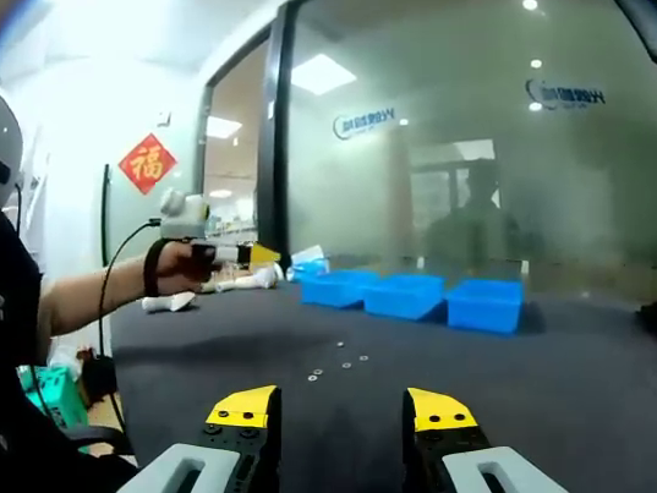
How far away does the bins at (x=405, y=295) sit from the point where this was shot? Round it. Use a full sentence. Measured from the camera, the bins at (x=405, y=295) are 41 centimeters away.
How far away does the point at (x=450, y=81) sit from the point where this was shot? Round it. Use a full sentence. Measured from the camera, the point at (x=450, y=81) is 58 centimeters away.
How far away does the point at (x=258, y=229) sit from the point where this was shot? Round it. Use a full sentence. Measured from the camera, the point at (x=258, y=229) is 109 centimeters away.
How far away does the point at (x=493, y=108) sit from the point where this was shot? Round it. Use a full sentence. Measured from the camera, the point at (x=493, y=108) is 51 centimeters away.
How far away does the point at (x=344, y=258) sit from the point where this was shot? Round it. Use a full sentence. Measured from the camera, the point at (x=344, y=258) is 87 centimeters away.
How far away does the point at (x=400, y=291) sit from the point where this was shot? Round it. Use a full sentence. Measured from the camera, the point at (x=400, y=291) is 42 centimeters away.
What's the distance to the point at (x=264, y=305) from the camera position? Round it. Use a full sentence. From the look of it, the point at (x=264, y=305) is 56 centimeters from the camera.
